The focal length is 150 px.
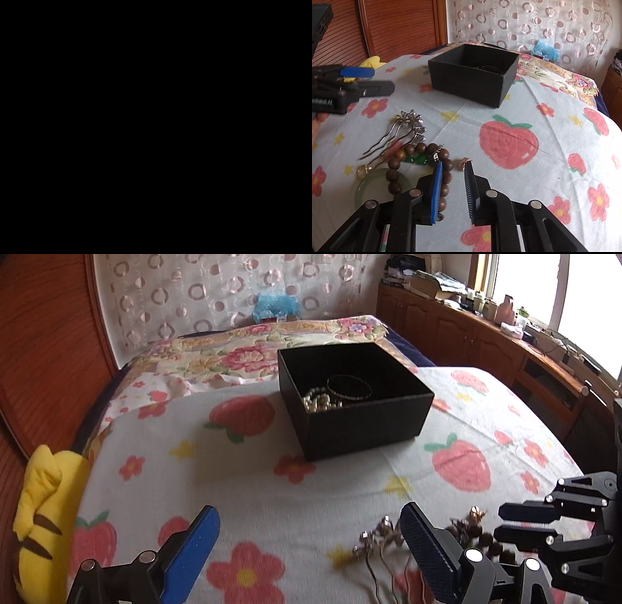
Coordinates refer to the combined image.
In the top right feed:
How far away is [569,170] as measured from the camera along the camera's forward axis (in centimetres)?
14.4

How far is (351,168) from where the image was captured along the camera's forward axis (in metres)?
0.137

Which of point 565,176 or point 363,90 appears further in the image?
point 565,176

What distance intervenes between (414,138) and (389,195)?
0.246 ft

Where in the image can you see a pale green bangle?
(371, 191)

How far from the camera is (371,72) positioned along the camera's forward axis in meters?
0.190

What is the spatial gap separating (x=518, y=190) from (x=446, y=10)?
248.1 cm

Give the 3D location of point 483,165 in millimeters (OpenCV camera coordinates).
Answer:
(18, 42, 153)

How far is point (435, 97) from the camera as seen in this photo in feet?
0.783

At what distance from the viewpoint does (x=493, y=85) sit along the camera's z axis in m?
0.191

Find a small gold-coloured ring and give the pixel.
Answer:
(362, 170)

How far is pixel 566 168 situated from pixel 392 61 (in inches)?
19.97

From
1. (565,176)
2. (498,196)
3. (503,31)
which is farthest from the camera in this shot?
(503,31)

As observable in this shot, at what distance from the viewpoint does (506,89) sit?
0.225 metres

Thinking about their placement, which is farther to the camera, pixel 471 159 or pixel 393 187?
pixel 471 159

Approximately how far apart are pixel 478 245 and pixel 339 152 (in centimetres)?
21.7

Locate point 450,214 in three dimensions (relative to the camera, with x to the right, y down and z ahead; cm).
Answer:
(-1.3, 8.1, 11.5)

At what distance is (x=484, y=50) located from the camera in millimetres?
278

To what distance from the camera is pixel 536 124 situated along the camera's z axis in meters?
0.199
